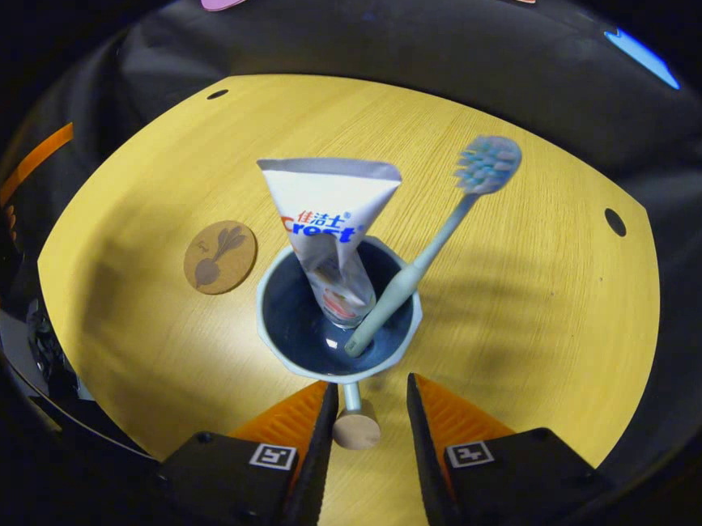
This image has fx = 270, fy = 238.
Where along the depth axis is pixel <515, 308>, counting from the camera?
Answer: approximately 19.6 cm
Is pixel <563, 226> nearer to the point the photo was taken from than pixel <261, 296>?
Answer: no
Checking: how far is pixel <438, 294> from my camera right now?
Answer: approximately 20.8 cm
